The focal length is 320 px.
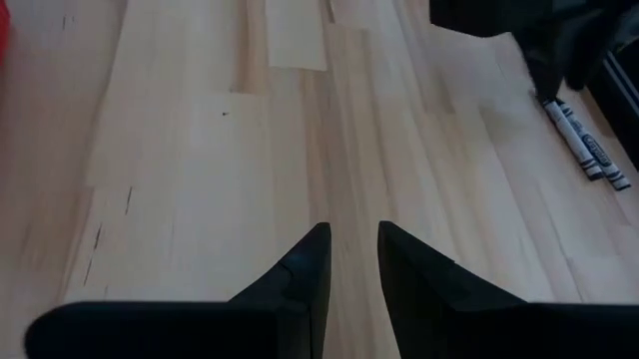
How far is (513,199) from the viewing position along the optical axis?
0.217 m

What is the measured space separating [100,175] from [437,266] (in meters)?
0.165

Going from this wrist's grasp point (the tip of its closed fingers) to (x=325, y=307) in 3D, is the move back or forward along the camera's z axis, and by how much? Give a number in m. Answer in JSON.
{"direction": "back", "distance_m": 0.020}

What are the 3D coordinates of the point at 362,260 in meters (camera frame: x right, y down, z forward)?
(0.021, 0.042, 0.173)

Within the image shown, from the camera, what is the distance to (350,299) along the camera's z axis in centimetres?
16.2

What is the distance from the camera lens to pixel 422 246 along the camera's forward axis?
0.281 ft

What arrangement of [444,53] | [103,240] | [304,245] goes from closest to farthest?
[304,245], [103,240], [444,53]

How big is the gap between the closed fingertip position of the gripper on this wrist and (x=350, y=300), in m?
0.067

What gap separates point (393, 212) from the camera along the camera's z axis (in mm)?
190

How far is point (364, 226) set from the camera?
18.2cm

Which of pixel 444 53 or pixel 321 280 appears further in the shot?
pixel 444 53

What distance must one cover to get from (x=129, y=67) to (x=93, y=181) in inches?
3.04

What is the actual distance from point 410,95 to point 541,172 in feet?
0.364

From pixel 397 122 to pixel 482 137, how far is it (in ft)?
0.221

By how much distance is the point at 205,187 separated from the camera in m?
0.171

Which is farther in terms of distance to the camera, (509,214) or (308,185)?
(509,214)

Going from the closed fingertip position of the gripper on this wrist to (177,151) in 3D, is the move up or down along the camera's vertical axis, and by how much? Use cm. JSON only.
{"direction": "up", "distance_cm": 3.5}

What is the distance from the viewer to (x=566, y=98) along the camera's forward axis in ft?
0.930

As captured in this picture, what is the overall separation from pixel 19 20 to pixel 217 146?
0.141 meters

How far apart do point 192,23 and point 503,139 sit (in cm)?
23.8

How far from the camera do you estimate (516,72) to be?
0.283 m

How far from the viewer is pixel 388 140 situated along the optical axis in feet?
0.703

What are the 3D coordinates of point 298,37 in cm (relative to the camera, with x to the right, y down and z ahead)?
(-1.9, -10.6, 23.8)

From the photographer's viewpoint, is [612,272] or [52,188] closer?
[52,188]

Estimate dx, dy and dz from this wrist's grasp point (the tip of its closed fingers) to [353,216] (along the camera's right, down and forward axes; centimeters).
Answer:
(0.6, 0.2, 7.4)

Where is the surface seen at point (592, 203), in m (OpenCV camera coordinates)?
(0.195, 0.016, 0.233)

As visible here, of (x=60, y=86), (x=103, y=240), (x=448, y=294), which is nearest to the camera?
(x=448, y=294)
